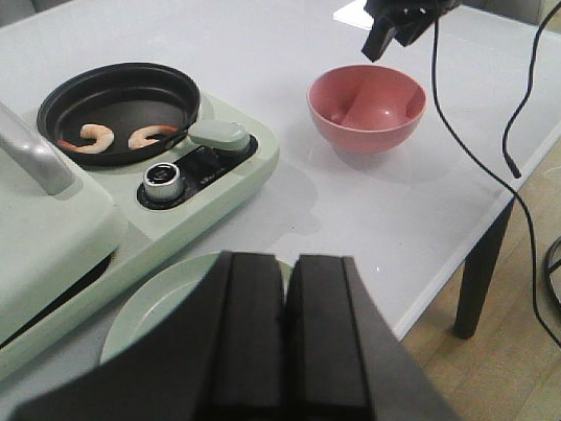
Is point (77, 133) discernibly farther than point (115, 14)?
No

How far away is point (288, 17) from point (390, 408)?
2.773 feet

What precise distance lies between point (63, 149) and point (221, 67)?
0.308 meters

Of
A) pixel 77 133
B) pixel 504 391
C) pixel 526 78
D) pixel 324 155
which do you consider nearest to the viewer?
pixel 77 133

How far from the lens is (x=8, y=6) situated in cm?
123.0

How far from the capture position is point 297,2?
876 millimetres

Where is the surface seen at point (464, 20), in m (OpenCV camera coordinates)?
(0.296, -0.306, 0.806)

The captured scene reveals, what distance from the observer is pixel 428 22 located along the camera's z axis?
483mm

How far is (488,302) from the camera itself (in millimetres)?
1365

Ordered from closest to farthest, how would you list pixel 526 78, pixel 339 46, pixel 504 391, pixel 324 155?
pixel 324 155
pixel 526 78
pixel 339 46
pixel 504 391

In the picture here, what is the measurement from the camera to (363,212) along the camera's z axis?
52.8 cm

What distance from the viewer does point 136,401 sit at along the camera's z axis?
6.7 centimetres

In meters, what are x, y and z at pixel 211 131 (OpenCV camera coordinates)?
(-0.064, -0.074, 0.472)

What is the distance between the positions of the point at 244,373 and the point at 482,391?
4.201 feet

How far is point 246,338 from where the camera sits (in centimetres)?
8.6

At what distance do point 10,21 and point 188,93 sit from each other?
93.9cm

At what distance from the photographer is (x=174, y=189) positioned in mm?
459

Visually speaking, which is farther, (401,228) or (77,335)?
(401,228)

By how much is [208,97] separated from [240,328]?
1.688 feet

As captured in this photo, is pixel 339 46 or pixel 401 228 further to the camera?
pixel 339 46

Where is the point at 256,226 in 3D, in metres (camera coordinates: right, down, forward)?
(-0.024, 0.016, 0.520)

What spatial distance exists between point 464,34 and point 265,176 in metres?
0.462

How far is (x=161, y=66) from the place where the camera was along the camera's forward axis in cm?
59.1
